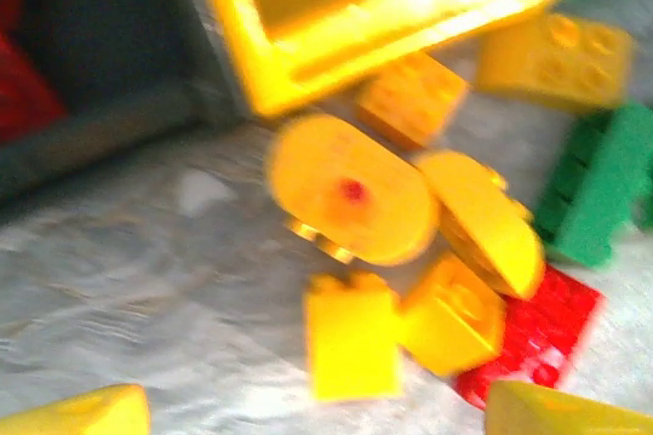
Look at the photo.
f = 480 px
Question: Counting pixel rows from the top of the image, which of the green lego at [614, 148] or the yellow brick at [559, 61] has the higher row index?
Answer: The green lego

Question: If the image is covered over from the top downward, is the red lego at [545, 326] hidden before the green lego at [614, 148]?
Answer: No

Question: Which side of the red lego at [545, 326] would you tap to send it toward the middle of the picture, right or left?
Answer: Right

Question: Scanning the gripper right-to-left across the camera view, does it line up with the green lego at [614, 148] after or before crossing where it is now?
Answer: Before

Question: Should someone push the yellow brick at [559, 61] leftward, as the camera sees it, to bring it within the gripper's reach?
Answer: Yes

